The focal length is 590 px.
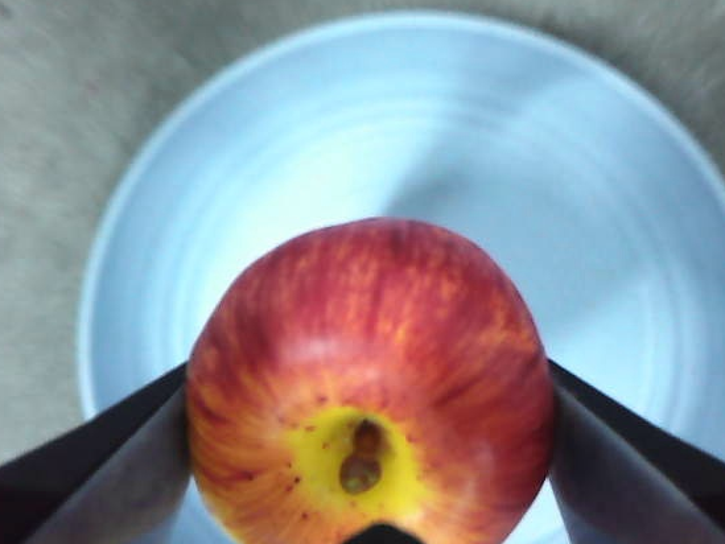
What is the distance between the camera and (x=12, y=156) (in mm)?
210

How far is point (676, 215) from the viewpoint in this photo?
6.91 inches

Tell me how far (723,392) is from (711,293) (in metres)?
0.030

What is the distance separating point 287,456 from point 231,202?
0.118 meters

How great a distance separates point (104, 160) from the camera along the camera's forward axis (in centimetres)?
20.6

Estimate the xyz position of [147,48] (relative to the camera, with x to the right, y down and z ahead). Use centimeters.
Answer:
(-7.2, -7.5, 20.0)

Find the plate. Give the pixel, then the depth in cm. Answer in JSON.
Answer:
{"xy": [627, 247], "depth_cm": 18.6}

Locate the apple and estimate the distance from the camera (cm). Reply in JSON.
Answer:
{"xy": [369, 390], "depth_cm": 9.3}

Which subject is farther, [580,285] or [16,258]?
[16,258]

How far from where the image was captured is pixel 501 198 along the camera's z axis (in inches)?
7.45

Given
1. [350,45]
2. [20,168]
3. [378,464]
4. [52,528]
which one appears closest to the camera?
[52,528]

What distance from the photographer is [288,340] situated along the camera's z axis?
0.093m

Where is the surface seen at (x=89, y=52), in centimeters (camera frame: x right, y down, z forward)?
(-9.3, -7.5, 20.3)

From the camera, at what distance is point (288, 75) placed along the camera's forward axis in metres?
0.175

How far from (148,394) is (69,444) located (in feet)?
0.064

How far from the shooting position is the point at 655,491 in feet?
0.280

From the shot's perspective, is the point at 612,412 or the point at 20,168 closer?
the point at 612,412

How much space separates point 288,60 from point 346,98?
2.3 centimetres

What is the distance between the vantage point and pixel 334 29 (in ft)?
0.546
